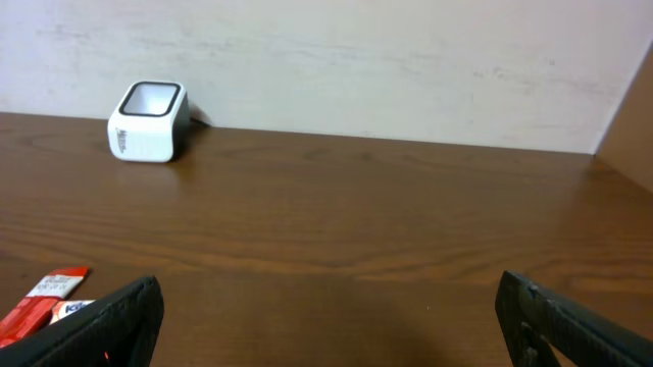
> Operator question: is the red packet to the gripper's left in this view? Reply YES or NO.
YES.
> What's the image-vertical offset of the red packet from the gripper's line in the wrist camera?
125 mm down.
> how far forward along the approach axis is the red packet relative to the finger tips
110 mm.
